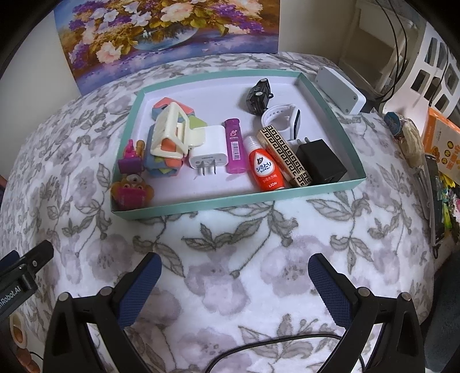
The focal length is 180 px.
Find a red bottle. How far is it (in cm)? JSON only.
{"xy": [267, 174], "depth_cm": 17.6}
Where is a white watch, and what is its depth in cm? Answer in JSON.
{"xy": [289, 128], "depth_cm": 19.1}
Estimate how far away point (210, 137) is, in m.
0.18
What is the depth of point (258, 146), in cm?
18.9
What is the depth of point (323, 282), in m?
0.08
